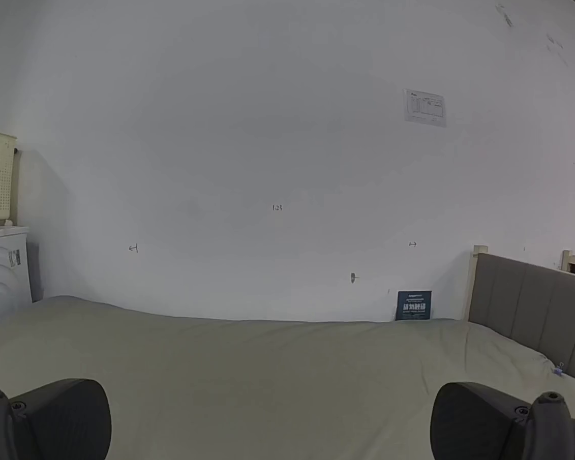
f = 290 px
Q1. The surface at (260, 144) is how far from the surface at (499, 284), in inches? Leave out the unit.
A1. 45.0

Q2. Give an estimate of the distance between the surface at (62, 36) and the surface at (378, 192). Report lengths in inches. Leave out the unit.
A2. 77.9

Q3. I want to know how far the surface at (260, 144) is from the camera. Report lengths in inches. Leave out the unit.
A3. 46.3

